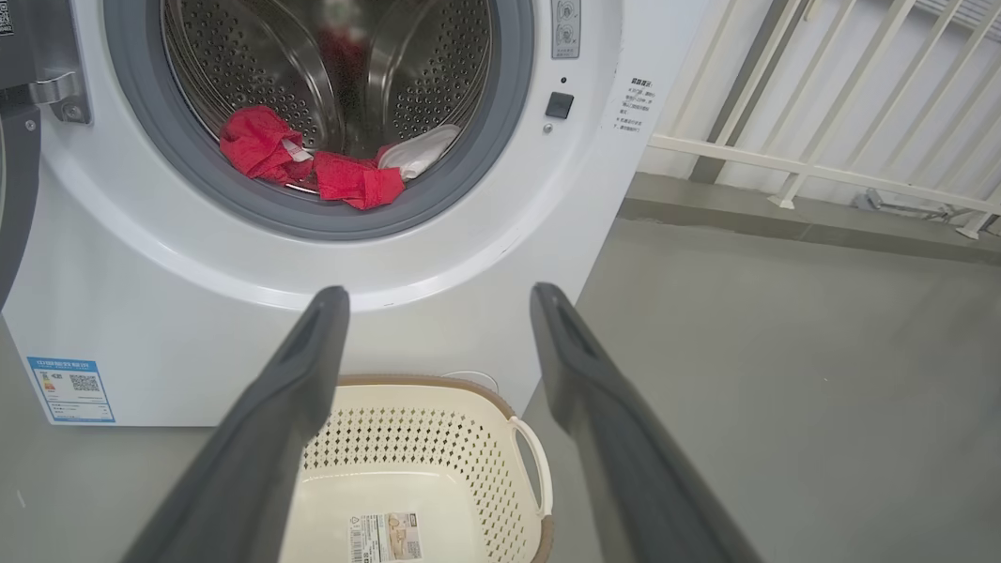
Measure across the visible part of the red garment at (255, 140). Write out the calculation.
Physical size: about 10.1 cm
Opposite edges: (229, 119), (302, 178)
Size in the image = sqrt((302 - 229)^2 + (178 - 119)^2) = 94 px
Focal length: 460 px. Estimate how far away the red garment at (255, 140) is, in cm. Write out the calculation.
Depth = focal length * physical size / size in the image = 460 * 10.1 / 94 = 49.4 cm
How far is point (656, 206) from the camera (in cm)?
138.7
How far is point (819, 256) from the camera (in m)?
1.34
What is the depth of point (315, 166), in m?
0.53
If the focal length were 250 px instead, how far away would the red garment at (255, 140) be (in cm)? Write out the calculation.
Depth = focal length * physical size / size in the image = 250 * 10.1 / 94 = 26.9 cm
